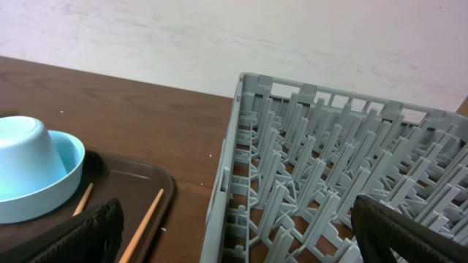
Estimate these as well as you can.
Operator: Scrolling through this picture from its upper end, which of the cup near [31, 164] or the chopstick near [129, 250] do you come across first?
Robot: The cup.
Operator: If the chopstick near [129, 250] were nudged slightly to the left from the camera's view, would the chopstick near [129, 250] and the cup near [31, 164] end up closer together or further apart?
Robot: Closer together.
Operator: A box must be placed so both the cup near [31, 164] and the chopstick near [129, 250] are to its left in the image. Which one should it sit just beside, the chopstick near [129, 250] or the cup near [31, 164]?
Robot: The chopstick.
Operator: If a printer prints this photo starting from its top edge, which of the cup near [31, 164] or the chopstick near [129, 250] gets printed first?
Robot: The cup.
